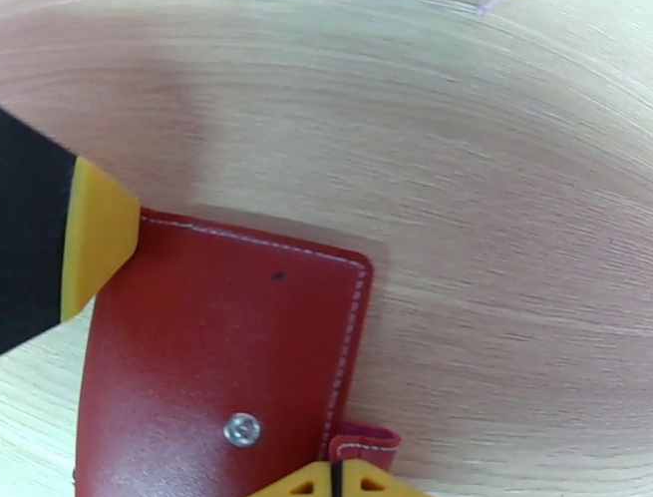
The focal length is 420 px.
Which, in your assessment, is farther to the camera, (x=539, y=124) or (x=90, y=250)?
(x=539, y=124)

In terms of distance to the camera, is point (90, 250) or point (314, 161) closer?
point (90, 250)

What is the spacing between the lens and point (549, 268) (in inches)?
4.75

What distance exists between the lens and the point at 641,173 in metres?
0.125

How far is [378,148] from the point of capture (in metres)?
0.122

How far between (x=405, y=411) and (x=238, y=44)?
12.7 cm

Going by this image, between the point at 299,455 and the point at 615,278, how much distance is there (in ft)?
0.395

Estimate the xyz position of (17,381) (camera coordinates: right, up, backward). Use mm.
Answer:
(-113, -46, -113)

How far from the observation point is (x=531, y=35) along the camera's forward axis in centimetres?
12.8

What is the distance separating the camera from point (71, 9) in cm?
12.6

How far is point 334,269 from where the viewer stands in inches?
4.33

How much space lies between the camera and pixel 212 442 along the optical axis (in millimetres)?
101

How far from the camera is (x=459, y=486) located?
4.49 inches

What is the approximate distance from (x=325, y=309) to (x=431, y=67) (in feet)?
0.278

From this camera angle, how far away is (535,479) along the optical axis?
11.4cm

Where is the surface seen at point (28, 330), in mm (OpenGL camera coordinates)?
(-61, -16, -67)

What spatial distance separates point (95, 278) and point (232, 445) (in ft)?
0.184

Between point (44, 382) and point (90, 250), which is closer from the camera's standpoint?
point (90, 250)

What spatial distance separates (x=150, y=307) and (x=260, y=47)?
3.46 inches

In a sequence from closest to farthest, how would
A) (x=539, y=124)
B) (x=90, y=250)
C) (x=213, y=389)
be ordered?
(x=90, y=250), (x=213, y=389), (x=539, y=124)

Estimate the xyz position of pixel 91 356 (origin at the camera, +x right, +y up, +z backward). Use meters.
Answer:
(-0.068, -0.030, -0.103)

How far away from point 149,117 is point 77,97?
35 mm

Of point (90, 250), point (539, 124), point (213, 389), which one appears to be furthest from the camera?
point (539, 124)
